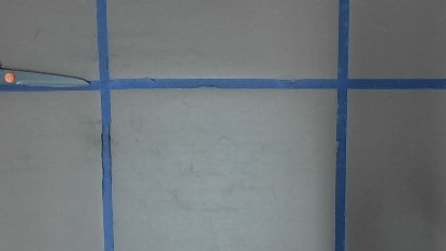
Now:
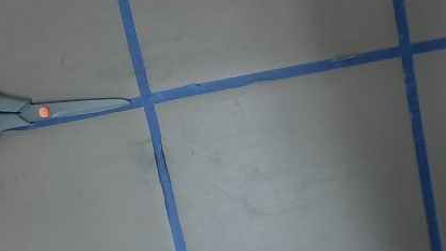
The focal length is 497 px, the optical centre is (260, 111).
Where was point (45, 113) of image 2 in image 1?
[10, 79]
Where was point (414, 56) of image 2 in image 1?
[348, 90]
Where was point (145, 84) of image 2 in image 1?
[106, 70]
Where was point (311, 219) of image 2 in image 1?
[231, 221]
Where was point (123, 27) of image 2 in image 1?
[95, 15]
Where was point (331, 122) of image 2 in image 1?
[265, 136]
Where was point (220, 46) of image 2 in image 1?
[179, 49]
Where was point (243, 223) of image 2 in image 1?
[169, 214]
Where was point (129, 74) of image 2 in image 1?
[93, 58]
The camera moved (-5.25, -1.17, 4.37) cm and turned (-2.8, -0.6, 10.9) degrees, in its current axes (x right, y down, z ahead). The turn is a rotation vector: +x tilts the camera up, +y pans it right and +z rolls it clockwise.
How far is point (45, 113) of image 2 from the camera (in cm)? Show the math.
Same point in image 1: (10, 79)
Lens distortion: small
Corrected for the turn = (10, 79) rotated by (2.8, 0.6, -10.9) degrees = (12, 102)
Disparity in x = 12 - 45 = -33 px
Pixels from centre = 12 - 260 = -248 px
Depth = (focal length × move right - pixels from centre × move ahead) / disparity = (497 × (-5.25) - (-248) × 4.37) / (-33) = (-2609.25 - (-1083.76)) / (-33) = -1525.49 / (-33) = 46.2 cm
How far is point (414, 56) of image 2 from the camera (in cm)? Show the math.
Same point in image 1: (348, 90)
Lens distortion: small
Corrected for the turn = (348, 90) rotated by (2.8, 0.6, -10.9) degrees = (346, 49)
Disparity in x = 346 - 414 = -68 px
Pixels from centre = 346 - 260 = 86 px
Depth = (focal length × move right - pixels from centre × move ahead) / disparity = (497 × (-5.25) - 86 × 4.37) / (-68) = (-2609.25 - 375.82) / (-68) = -2985.07 / (-68) = 43.9 cm
